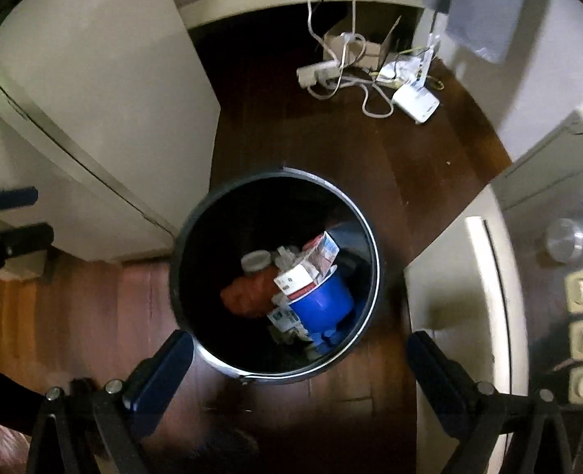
**Question:** How far off is the spot at pixel (208, 92) from whoever took this picture (cm)? Format: JSON
**Answer:** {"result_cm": 62.5}

**Question:** Tell me the distance from the viewpoint to the spot at pixel (363, 380). [cm] Format: JSON
**Answer:** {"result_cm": 40.8}

**Question:** Could you tell me how far apart the spot at pixel (208, 92) and the spot at pixel (209, 381) really are (cm)? Format: JSON
**Answer:** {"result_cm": 74.8}

**Question:** Please tell me the depth of the spot at pixel (151, 263) as seen from the camera. [cm] Format: JSON
**Answer:** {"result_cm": 55.8}

**Question:** which of the spot at pixel (364, 176) and the spot at pixel (395, 301) does the camera see from farther away
Format: JSON
**Answer:** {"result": "spot at pixel (364, 176)"}

